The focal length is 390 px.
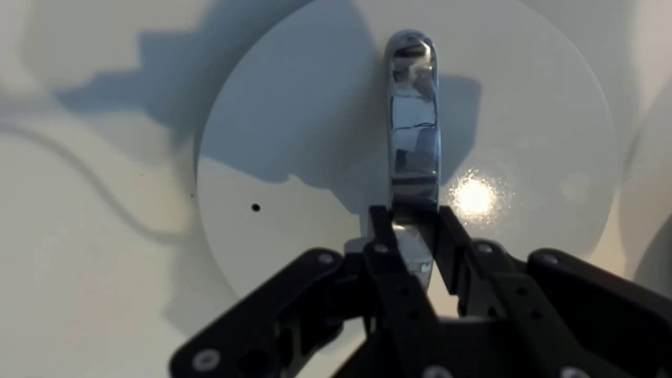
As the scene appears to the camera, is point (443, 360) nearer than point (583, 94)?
Yes

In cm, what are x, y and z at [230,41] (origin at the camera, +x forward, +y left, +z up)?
(17.8, 5.0, 6.9)

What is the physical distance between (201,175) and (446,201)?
12.4cm

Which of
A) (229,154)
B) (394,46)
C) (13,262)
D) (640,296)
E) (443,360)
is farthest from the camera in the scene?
(13,262)

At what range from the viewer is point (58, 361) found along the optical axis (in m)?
0.248

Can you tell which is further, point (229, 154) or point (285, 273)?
point (229, 154)

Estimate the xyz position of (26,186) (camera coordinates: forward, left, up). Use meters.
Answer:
(0.205, 0.166, 0.002)

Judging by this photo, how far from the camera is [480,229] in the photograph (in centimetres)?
20.2

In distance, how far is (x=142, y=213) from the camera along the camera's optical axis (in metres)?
0.210

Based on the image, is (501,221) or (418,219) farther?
(501,221)

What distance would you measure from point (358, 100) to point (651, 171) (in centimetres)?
15.7

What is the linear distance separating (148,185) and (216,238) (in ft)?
0.150

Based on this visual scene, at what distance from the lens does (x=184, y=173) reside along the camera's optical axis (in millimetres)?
201

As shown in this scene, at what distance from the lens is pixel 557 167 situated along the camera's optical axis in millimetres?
189

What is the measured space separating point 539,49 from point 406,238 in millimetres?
101

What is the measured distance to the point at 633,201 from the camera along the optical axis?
0.204m

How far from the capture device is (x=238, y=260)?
207mm

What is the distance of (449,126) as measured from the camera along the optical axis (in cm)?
18.1

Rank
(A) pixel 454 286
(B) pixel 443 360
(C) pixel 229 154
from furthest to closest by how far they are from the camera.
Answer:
(C) pixel 229 154 > (A) pixel 454 286 > (B) pixel 443 360

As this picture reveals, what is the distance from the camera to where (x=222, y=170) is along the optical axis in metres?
0.189

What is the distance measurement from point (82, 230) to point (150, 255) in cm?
3.9

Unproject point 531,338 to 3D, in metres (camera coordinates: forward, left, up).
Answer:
(0.078, -0.039, -0.030)

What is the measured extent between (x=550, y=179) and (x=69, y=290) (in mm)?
275
